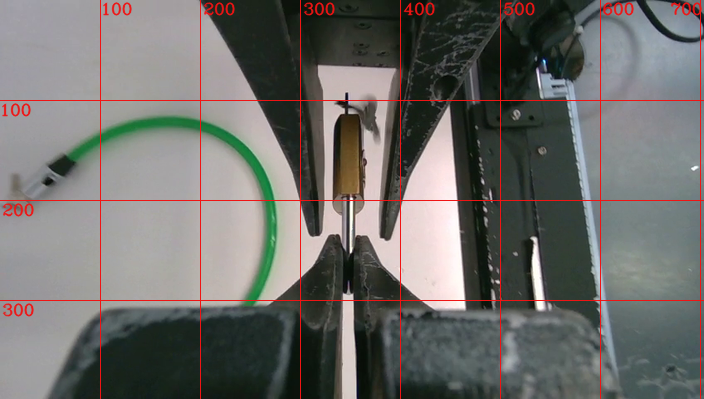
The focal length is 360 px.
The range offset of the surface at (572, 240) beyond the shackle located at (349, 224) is 10.8 inches.
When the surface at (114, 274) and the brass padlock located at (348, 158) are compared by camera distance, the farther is the surface at (114, 274).
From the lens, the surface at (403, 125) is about 4.8 inches away.
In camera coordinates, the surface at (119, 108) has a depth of 17.1 inches.
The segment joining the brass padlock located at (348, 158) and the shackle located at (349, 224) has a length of 1.0 inches.
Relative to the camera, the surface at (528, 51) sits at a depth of 15.9 inches.
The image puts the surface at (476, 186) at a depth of 16.8 inches.
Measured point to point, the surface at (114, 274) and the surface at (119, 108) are 7.9 inches apart.
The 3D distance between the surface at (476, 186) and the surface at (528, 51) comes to 6.5 inches.
